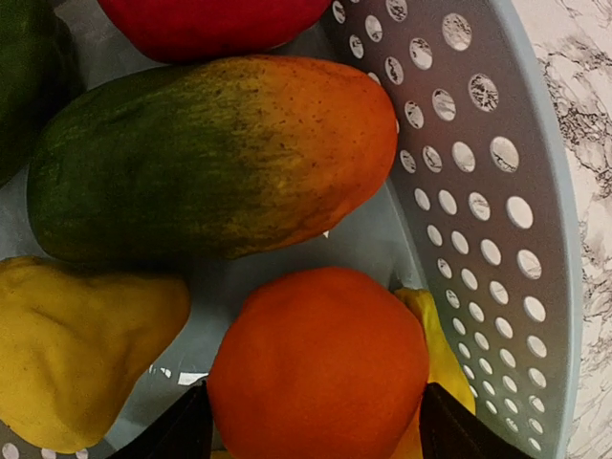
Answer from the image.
Query: What's the approach-axis offset to the red fruit at x=170, y=31 from the fingertips? In centimeters, please. Digits only.
Result: 1.4
Query: If I want the jaws centered on the red fruit at x=170, y=31 vertically in the wrist view, how far up or down do I go? In centimeters, please. Digits only. Count up as positive.
Result: 10.6
Query: In the wrist view, how should the gripper be shifted to sit in line with the orange ball at x=319, y=372? In centimeters, please. Digits only. Count left and up as positive.
Result: -0.1, 2.3
Query: Is the red fruit at x=170, y=31 leftward or rightward of the gripper?
Result: left
